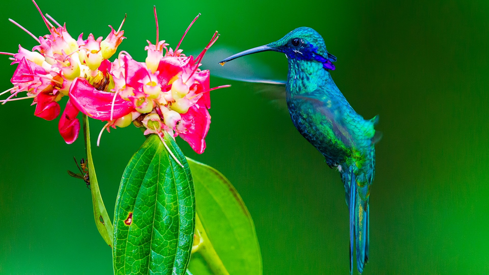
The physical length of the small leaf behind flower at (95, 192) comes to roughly 5.7 centimetres.
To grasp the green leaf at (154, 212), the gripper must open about 3.2 centimetres.
